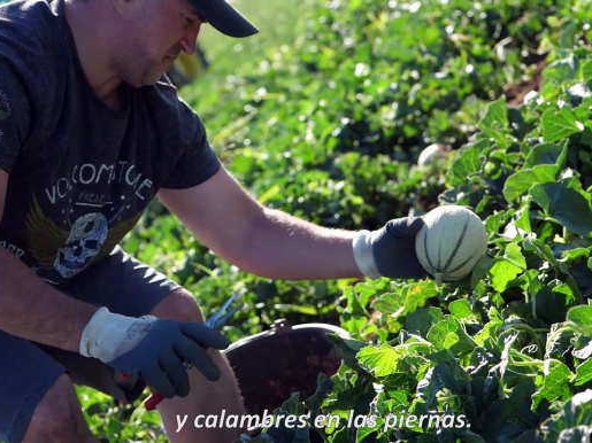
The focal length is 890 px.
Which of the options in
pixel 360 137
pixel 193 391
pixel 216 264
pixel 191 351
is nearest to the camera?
pixel 191 351

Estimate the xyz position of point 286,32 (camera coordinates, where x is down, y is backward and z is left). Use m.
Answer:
(-2.33, -10.99, 0.11)

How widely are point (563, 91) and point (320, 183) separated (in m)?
1.52

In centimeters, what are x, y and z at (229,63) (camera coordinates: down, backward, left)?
(-197, -1112, 83)

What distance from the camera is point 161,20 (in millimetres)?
2694

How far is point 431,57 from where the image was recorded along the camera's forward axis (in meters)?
5.62

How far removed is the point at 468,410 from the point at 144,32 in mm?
1477

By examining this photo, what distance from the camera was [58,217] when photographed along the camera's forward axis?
2895 mm

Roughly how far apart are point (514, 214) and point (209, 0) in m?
1.28

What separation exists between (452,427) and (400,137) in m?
3.32

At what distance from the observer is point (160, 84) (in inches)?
122

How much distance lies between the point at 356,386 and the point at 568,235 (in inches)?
39.3

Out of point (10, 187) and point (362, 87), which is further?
point (362, 87)

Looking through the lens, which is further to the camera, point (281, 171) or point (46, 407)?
point (281, 171)

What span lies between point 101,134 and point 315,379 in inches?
47.4

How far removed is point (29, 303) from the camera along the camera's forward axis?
8.23ft

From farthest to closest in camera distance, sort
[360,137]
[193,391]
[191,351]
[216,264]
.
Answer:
[360,137] > [216,264] > [193,391] > [191,351]

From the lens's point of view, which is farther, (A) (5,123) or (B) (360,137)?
(B) (360,137)

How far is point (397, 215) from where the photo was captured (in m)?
4.49

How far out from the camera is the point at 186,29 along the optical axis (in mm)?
2770

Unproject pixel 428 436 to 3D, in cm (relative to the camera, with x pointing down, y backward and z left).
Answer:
(50, -207, -31)

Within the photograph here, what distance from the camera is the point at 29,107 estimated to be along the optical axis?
8.55ft

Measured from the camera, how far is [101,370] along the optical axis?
121 inches
